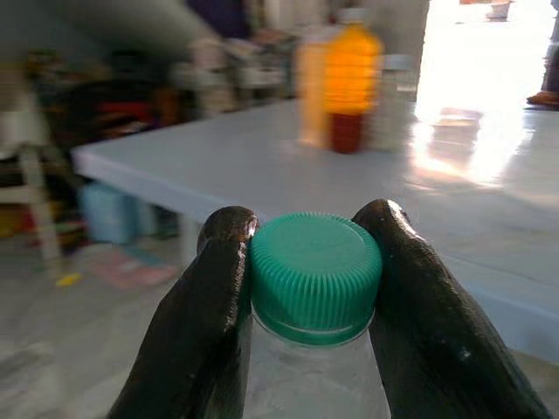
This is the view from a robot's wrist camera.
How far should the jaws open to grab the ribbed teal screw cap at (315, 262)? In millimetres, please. I'd put it at 26 millimetres.
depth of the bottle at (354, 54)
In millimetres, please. About 507 millimetres.
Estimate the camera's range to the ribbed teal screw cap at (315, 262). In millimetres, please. 73 millimetres or so.
